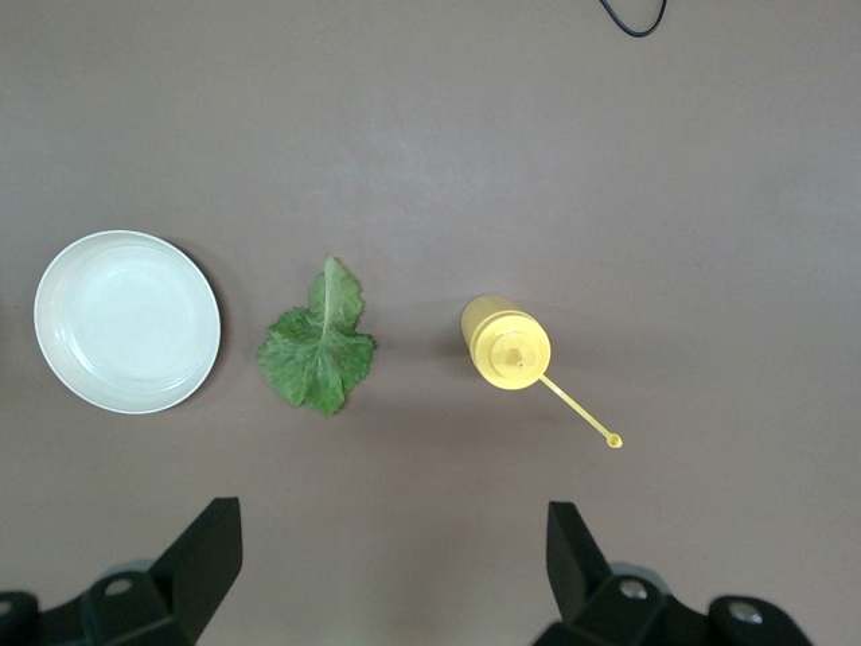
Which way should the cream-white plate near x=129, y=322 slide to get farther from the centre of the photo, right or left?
left
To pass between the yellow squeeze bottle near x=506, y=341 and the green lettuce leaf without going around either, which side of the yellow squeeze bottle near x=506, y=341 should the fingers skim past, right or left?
left
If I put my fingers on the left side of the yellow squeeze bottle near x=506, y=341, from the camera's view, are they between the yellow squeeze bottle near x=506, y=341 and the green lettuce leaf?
yes
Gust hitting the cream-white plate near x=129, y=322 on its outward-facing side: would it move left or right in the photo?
right
